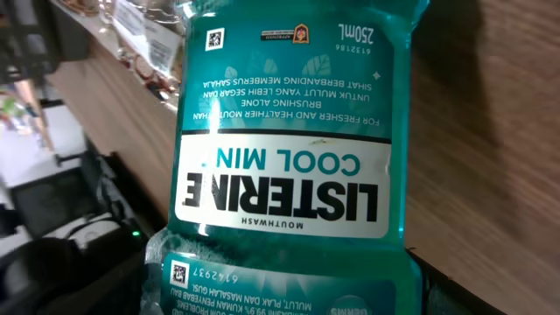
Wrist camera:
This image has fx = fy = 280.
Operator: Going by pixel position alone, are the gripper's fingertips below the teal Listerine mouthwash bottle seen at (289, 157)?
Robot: Yes.
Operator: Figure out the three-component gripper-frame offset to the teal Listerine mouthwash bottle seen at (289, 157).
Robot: You'd move 0.003 m to the right, 0.042 m up and 0.009 m back.
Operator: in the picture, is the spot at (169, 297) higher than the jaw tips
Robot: No.
